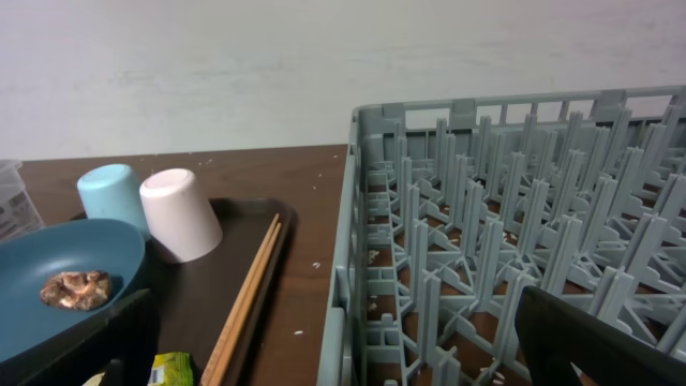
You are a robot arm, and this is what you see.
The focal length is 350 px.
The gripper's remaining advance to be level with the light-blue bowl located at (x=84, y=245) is 0.238 m.
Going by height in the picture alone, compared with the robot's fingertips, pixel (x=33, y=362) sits lower.
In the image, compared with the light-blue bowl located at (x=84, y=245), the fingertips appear lower.
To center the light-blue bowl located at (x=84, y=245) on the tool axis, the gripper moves 0.276 m to the left and 0.134 m down.
